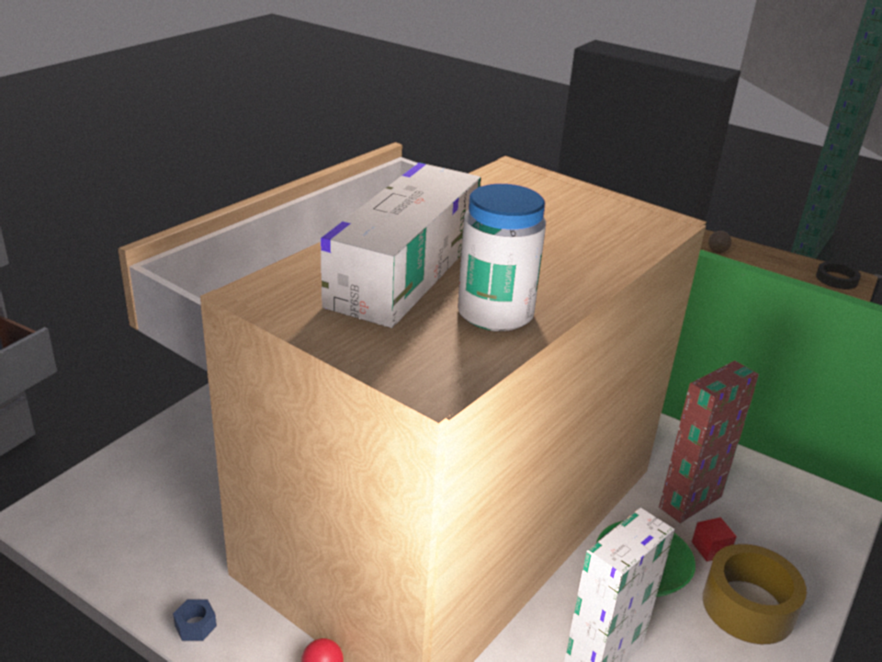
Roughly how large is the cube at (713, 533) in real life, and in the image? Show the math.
Actual size ≈ 4.5 cm
Opposite edges: (696, 547), (726, 524)
Apparent size = √((726 - 696)² + (547 - 524)²) = 38 px
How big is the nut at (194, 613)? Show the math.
Actual size ≈ 4.2 cm
Opposite edges: (194, 599), (194, 640)
Apparent size = 640 - 599 = 41 px
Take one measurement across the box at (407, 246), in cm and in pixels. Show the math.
Actual size ≈ 10.0 cm
Opposite edges: (363, 205), (439, 277)
Apparent size = √((439 - 363)² + (277 - 205)²) = 105 px
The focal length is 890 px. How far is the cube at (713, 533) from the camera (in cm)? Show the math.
Distance from the camera = focal length · actual size / apparent size = 890 · 4.5 / 38 = 105.4 cm
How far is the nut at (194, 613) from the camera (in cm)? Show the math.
Distance from the camera = focal length · actual size / apparent size = 890 · 4.2 / 41 = 91.2 cm
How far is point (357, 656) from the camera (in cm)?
89.9
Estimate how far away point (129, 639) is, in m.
0.95
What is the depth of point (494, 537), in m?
0.85
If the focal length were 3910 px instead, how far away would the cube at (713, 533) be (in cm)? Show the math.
Distance from the camera = focal length · actual size / apparent size = 3910 · 4.5 / 38 = 463.0 cm
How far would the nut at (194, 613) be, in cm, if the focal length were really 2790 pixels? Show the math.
Distance from the camera = focal length · actual size / apparent size = 2790 · 4.2 / 41 = 285.8 cm
